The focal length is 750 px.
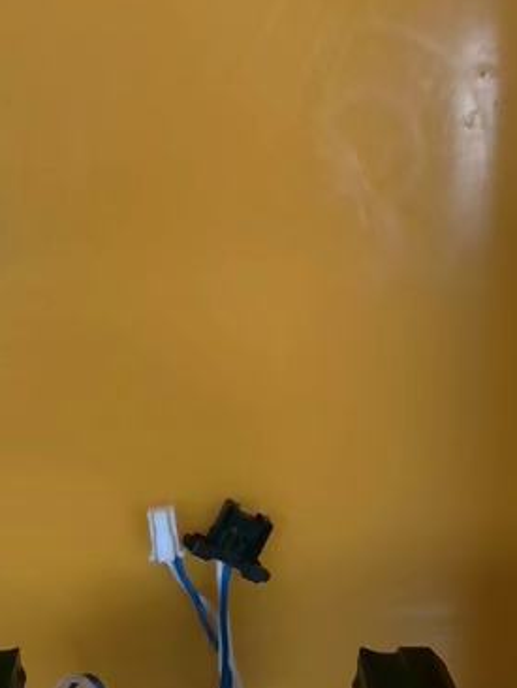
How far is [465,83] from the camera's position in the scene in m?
0.12

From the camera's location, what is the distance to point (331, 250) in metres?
0.12

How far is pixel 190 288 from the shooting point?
0.12 meters

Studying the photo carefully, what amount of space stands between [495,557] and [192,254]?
0.248 feet

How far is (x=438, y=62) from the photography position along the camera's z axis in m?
0.12

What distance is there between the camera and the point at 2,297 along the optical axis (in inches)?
4.54

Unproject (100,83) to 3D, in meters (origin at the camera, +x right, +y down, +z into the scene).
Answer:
(-0.025, -0.041, 0.112)

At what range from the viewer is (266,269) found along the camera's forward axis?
0.12m

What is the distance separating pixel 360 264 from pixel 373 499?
0.133 feet

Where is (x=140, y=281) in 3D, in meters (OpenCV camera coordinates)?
(-0.019, -0.010, 0.118)

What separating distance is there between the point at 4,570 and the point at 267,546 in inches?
1.76

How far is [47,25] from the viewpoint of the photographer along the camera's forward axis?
10.9 cm

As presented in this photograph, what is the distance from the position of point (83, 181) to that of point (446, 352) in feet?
0.22

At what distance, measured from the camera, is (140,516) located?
0.12 meters

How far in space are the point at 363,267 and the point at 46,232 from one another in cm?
5.2

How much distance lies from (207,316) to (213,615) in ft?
0.17

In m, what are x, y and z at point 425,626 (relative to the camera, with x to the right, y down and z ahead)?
(0.029, 0.050, 0.137)

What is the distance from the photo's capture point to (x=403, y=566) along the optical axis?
0.13 metres
